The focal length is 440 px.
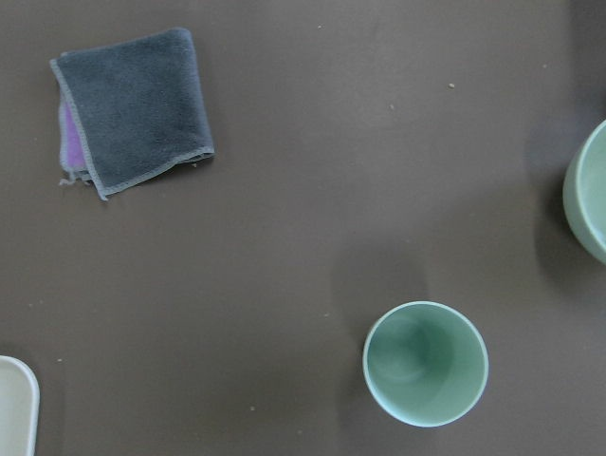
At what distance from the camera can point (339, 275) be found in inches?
14.44

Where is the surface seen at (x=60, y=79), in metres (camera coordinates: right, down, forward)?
(-0.213, -0.130, 0.384)

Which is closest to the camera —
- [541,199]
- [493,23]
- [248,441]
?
[248,441]

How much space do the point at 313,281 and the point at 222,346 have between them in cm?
9.1

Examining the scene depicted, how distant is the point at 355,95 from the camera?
15.40 inches

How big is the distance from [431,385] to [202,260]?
20.7 centimetres

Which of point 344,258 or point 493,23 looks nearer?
point 344,258

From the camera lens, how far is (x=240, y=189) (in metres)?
0.380

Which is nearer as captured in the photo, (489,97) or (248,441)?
(248,441)

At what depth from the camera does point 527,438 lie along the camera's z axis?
344mm

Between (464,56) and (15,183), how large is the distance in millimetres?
415

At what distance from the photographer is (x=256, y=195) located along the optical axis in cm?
37.9

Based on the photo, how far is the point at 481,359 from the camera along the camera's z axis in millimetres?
278

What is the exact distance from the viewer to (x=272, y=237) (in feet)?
1.225

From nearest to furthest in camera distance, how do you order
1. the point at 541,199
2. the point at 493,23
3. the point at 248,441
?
1. the point at 248,441
2. the point at 541,199
3. the point at 493,23

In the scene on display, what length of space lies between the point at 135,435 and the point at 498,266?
0.326 m

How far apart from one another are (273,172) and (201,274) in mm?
106

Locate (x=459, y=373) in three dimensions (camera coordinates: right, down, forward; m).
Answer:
(0.108, 0.101, 0.303)

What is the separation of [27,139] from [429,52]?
370 millimetres

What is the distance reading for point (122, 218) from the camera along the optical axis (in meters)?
0.379

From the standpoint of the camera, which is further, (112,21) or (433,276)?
(112,21)

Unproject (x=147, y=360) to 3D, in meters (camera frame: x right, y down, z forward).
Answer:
(-0.127, 0.108, 0.360)

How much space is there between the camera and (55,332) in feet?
1.198
